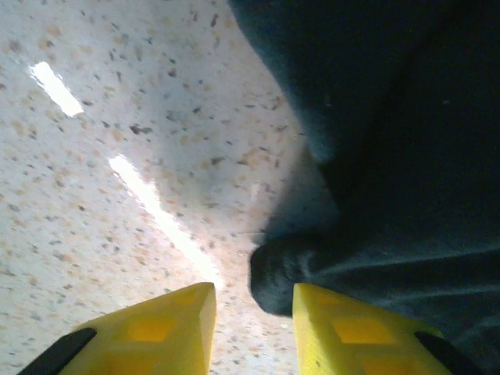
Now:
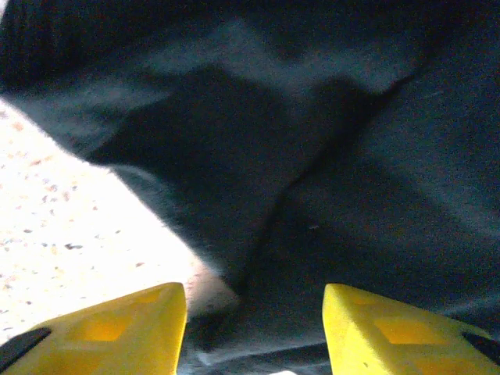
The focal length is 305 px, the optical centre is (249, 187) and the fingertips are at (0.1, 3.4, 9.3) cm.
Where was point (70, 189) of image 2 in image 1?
[145, 41]
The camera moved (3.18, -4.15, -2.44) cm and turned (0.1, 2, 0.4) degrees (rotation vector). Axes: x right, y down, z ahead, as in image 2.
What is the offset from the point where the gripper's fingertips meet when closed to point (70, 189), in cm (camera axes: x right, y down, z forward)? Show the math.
In image 1: (145, 41)
Lens distortion: small
Corrected for the turn = (145, 41) rotated by (-0.1, -2, -0.4) degrees = (132, 41)
Shift in y = 41 - 189 = -148 px
Pixels from centre = 41 - 187 = -146 px
Depth = (focal length * move down - pixels from centre * move ahead) / shift = (305 * (-4.15) - (-146) * (-2.44)) / (-148) = (-1265.75 - 356.24) / (-148) = -1621.99 / (-148) = 11.0 cm
Right of the camera = (x - centre x) * depth / focal length = (70 - 249) * 11.0 / 305 = -6.5 cm
Down from the camera = (y - centre y) * depth / focal length = (189 - 187) * 11.0 / 305 = 0.1 cm
Offset = (right, down, depth) - fingertips = (-6.5, 0.1, 11.0) - (0.1, 3.4, 9.3) = (-6.6, -3.3, 1.7) cm
Would the fingertips close on that exact spot? no
